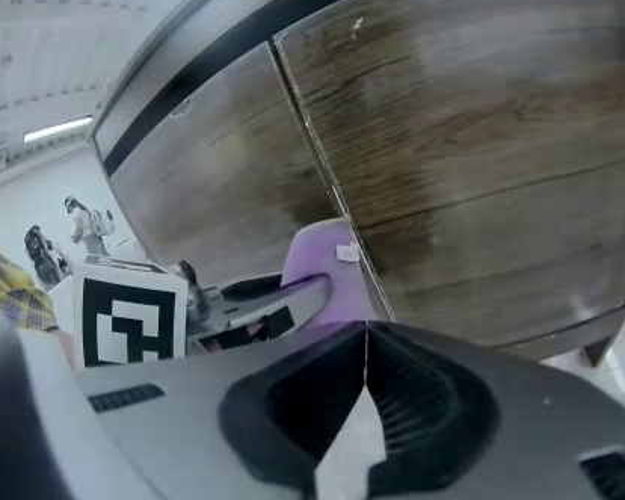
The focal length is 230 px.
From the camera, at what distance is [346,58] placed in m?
0.142

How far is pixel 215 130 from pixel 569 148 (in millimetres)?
349

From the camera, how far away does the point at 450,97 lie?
0.425 ft

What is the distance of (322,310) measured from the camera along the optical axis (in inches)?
8.48

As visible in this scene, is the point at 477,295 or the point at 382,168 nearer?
the point at 382,168

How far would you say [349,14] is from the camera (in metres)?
0.120

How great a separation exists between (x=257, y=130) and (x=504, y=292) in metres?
0.325

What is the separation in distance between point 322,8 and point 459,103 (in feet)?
0.458

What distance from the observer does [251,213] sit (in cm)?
26.3

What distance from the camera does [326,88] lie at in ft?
0.531

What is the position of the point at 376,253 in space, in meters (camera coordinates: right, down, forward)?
(0.067, 0.004, 0.236)

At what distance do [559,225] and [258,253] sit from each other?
0.343m

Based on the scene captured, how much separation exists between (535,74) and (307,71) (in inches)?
7.56

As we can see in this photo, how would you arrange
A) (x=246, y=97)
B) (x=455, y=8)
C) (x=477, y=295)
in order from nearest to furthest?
1. (x=455, y=8)
2. (x=246, y=97)
3. (x=477, y=295)

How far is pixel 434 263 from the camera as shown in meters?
0.220

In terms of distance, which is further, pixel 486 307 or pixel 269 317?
pixel 486 307

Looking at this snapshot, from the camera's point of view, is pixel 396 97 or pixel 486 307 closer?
pixel 396 97

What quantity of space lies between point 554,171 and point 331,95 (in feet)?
0.702

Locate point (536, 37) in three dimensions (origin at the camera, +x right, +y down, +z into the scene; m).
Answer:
(0.163, -0.158, 0.071)

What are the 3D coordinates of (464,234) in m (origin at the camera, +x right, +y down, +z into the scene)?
(0.145, -0.011, 0.189)

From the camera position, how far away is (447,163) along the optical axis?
16.0cm

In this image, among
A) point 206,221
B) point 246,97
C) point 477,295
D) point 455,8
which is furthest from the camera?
point 206,221

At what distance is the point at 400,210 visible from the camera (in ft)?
0.656
